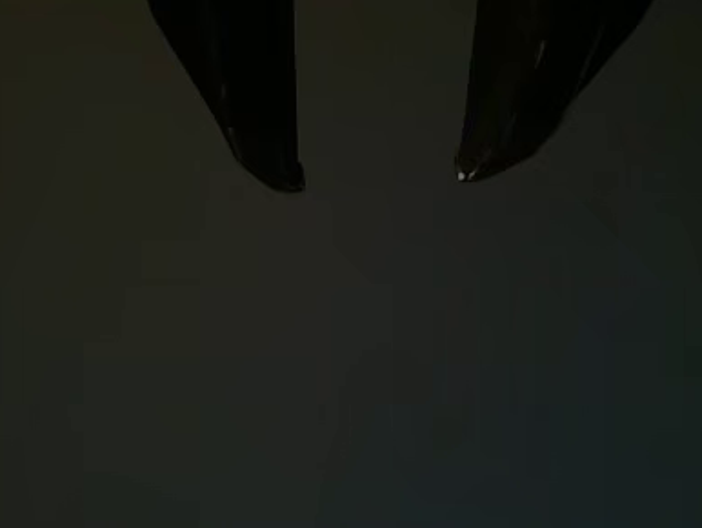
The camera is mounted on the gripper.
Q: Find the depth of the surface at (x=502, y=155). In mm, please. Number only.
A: 96
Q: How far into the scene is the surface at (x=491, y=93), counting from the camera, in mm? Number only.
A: 93
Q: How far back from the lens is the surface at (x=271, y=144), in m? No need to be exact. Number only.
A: 0.09
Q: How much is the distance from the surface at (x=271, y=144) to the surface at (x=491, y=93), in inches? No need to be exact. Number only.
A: 1
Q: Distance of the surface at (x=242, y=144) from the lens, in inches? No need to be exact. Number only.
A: 4
